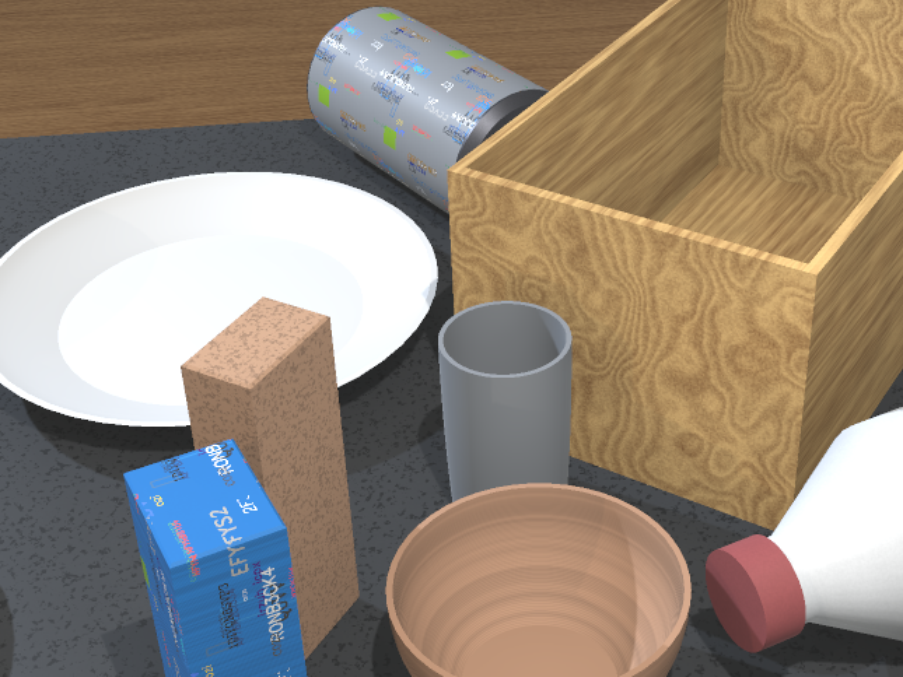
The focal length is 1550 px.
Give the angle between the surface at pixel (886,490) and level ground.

About 32°.

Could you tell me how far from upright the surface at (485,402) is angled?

About 0°.

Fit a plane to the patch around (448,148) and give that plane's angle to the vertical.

About 26°.

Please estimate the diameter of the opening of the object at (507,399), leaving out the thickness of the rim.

About 0.039 m.

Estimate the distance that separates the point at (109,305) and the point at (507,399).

About 0.216 m.

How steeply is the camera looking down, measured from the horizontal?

About 35°.

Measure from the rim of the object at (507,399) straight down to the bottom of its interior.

About 0.058 m.

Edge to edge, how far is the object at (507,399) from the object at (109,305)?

About 0.050 m.

